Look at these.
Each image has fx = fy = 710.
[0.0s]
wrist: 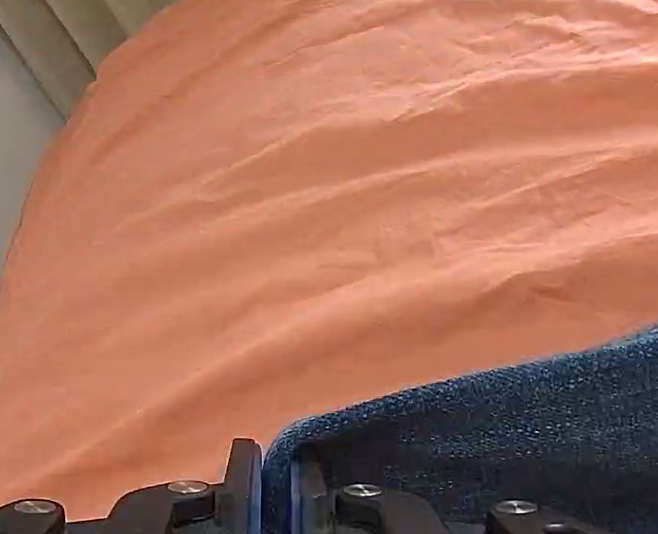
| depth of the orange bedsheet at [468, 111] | 54 cm |
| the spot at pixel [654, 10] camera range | 56 cm |
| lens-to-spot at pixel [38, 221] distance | 71 cm |
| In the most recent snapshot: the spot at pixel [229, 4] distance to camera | 94 cm |
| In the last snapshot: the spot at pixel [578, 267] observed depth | 40 cm |
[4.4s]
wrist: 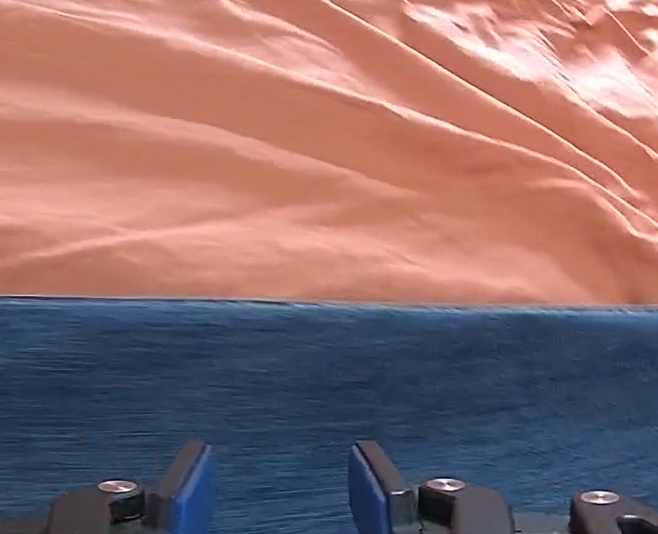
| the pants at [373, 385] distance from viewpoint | 30 cm |
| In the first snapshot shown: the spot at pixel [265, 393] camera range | 42 cm |
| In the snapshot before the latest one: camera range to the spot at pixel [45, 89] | 167 cm |
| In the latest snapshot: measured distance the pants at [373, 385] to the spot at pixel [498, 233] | 14 cm |
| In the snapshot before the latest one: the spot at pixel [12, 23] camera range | 156 cm |
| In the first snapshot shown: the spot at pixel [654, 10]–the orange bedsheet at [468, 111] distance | 22 cm |
